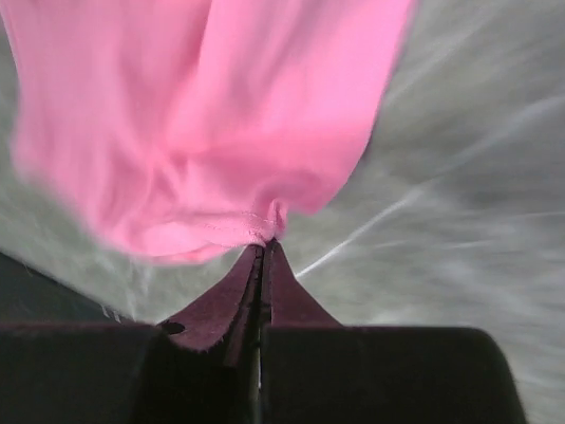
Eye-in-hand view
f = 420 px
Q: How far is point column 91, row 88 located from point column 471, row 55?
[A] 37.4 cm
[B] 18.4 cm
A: [B]
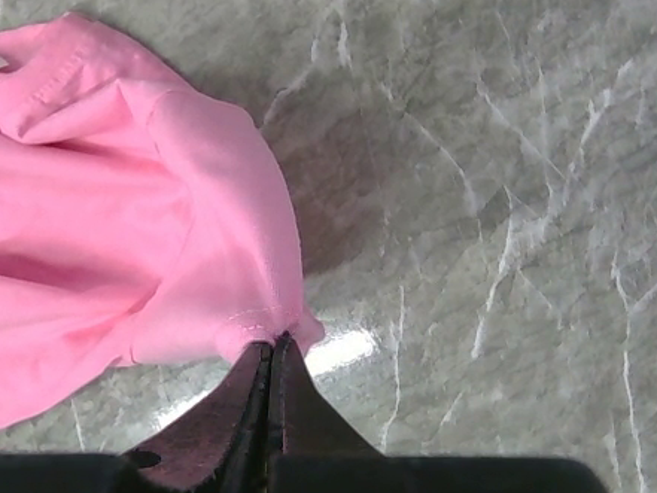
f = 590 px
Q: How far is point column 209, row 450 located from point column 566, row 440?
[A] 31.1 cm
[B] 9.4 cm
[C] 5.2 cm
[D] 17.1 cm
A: [A]
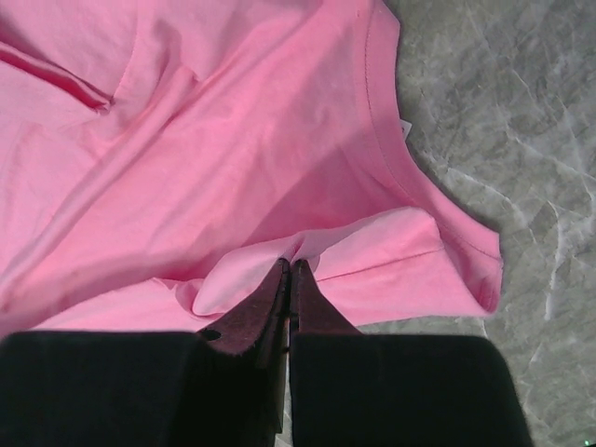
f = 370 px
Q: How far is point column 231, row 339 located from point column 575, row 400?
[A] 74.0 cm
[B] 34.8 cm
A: [B]
